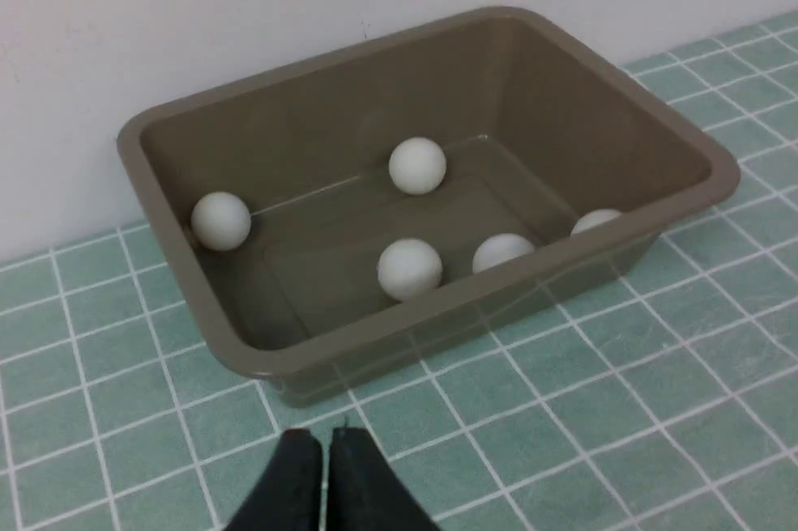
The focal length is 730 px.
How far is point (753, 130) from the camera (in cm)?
54.4
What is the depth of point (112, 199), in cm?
49.0
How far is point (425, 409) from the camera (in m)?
0.41
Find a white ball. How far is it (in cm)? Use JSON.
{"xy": [419, 159], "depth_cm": 48.2}
